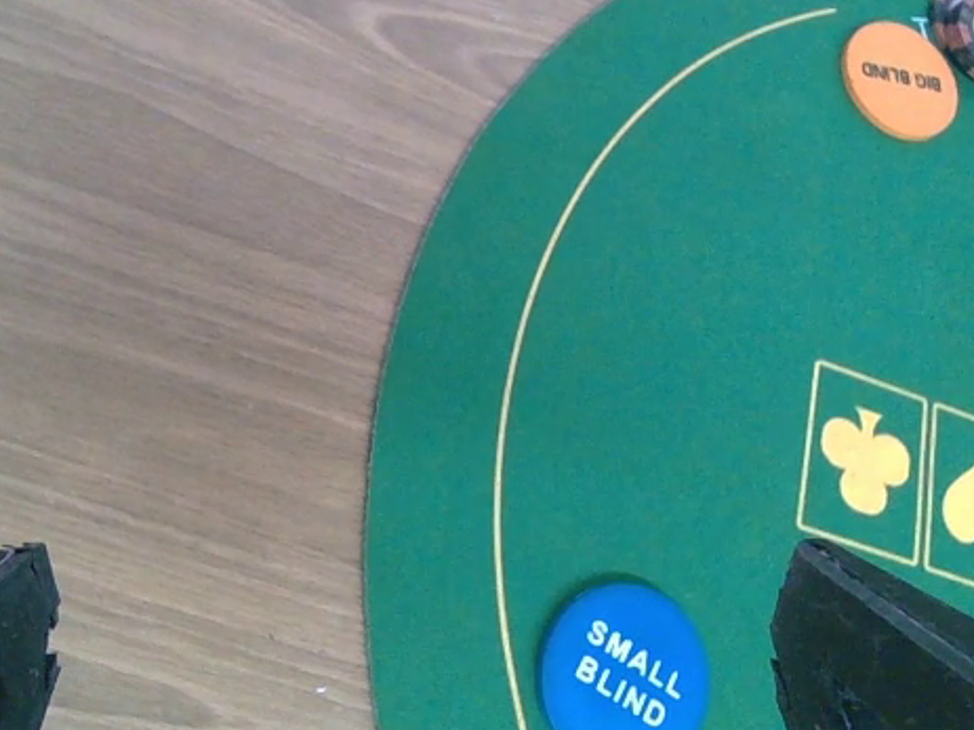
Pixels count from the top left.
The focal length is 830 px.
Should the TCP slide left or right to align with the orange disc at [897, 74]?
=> Right, that's it.
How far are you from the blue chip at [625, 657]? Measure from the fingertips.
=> I'd put it at 15.1 centimetres.
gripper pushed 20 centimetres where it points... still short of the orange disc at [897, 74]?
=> Yep.
